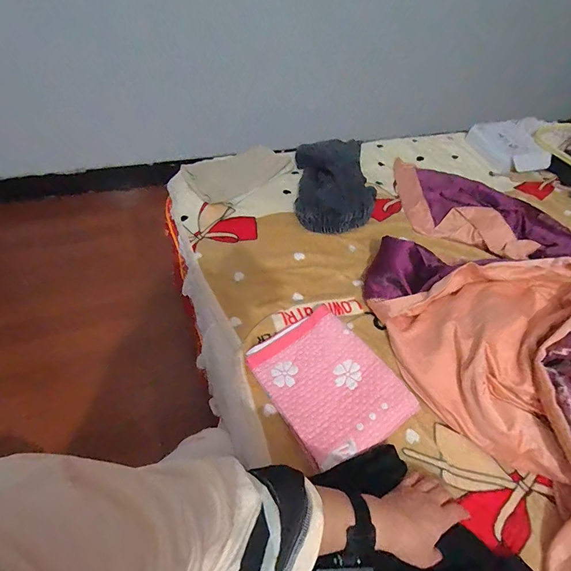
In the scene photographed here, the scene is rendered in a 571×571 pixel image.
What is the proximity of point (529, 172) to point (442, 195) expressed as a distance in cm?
45.7

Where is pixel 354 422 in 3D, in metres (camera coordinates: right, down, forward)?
(0.110, 0.219, 0.565)

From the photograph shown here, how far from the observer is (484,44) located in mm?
2230

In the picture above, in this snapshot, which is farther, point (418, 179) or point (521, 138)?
point (521, 138)

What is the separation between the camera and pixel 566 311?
58.7 cm

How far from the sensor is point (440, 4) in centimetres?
177.7

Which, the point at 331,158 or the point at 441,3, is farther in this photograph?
the point at 441,3

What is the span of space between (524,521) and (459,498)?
0.295 feet

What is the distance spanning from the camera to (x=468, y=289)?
0.661 meters

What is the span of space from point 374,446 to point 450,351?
0.206 meters

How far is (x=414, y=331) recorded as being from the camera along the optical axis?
2.128 feet

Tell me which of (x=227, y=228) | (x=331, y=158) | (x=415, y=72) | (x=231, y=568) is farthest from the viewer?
(x=415, y=72)

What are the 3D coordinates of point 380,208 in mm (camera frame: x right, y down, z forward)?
(259, -209, 965)

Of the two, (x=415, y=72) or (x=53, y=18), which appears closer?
(x=53, y=18)

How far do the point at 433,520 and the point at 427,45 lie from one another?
245.9cm

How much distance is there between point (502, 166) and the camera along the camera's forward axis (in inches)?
46.44

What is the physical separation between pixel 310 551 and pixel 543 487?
41.8cm

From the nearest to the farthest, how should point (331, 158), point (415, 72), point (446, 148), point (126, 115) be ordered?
1. point (331, 158)
2. point (446, 148)
3. point (126, 115)
4. point (415, 72)

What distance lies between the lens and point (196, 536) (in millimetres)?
280

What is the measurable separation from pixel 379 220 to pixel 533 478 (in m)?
0.627

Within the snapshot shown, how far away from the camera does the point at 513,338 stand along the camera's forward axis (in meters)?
0.583

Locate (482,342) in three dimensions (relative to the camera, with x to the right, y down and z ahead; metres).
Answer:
(0.310, 0.089, 0.558)

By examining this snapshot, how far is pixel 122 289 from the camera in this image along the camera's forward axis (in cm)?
150.5
